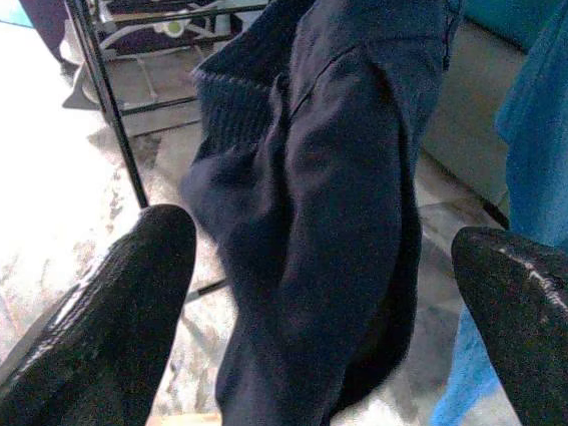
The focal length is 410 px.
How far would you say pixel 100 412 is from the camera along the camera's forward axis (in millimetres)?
63

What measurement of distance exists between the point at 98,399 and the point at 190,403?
76.3 centimetres

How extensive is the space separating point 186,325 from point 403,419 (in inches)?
17.67

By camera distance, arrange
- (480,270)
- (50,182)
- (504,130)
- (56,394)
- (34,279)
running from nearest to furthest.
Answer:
(56,394) → (480,270) → (504,130) → (34,279) → (50,182)

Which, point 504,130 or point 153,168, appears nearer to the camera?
point 504,130

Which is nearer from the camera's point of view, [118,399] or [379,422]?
[118,399]

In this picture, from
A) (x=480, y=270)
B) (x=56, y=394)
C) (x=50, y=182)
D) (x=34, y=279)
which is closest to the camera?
(x=56, y=394)

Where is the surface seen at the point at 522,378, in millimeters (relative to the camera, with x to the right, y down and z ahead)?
(44, 31, 74)

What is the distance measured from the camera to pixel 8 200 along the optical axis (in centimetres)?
105.0

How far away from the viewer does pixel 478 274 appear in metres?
0.090

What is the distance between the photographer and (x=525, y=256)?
75 mm

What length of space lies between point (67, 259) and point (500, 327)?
101.0 cm

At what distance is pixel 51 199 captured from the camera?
1.057m

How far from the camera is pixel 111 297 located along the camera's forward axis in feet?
0.217

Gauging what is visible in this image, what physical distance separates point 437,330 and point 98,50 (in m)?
0.822

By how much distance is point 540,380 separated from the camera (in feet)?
0.224

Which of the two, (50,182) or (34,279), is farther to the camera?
(50,182)

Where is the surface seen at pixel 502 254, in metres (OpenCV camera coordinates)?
(0.044, 0.008, 0.080)

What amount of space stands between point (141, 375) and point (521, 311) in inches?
2.77

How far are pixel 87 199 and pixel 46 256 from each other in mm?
180

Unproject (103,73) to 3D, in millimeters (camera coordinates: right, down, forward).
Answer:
(-282, -219, 650)

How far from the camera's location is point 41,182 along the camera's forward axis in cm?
109.4

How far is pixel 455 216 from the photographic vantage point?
108.5 cm
